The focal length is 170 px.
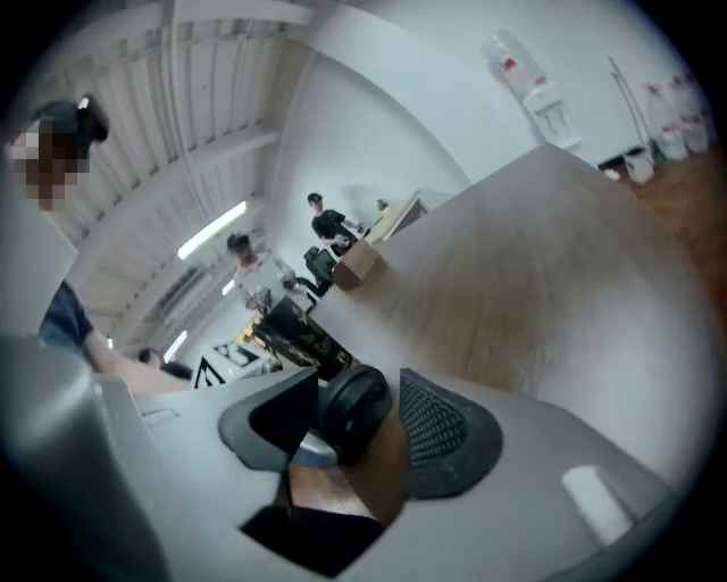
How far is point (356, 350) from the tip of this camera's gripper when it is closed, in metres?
0.235

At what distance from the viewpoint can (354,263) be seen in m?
0.674

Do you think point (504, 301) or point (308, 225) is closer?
point (504, 301)

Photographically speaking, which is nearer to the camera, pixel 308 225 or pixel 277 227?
pixel 308 225

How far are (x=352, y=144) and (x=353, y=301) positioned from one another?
73.99 inches

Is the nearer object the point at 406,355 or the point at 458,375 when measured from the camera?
the point at 458,375

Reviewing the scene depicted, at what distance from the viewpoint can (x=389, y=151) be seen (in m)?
1.470

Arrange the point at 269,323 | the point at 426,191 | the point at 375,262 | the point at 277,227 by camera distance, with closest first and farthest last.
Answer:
1. the point at 269,323
2. the point at 375,262
3. the point at 426,191
4. the point at 277,227

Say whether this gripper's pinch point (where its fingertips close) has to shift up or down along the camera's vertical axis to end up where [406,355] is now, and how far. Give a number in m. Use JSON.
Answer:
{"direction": "down", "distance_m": 0.047}

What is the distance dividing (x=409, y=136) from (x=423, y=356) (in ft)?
6.074

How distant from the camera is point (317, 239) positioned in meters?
3.225

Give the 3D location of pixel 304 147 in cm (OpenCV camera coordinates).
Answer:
(-72.2, -176.5, 179.6)

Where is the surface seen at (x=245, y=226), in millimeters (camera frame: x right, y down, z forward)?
(-2754, -1368, 3524)

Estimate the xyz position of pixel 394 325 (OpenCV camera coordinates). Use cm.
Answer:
(6.0, 7.4, 29.4)

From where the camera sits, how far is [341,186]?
2.076 meters

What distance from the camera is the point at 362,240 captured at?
0.742 m

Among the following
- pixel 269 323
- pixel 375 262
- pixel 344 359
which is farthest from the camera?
pixel 375 262

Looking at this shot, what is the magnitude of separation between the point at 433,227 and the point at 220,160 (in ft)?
7.468

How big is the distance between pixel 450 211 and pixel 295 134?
7.673ft

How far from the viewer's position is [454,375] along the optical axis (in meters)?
0.152

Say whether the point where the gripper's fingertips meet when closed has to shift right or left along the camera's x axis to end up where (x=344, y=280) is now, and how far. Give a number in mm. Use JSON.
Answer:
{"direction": "left", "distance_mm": 61}

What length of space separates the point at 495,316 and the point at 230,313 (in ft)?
19.482

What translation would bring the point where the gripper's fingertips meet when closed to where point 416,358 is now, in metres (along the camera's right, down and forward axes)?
(0.079, 0.044, 0.099)

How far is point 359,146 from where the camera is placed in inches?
60.89

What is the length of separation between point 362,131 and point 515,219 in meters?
1.881

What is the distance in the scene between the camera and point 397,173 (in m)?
1.617

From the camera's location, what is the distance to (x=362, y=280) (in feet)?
2.165
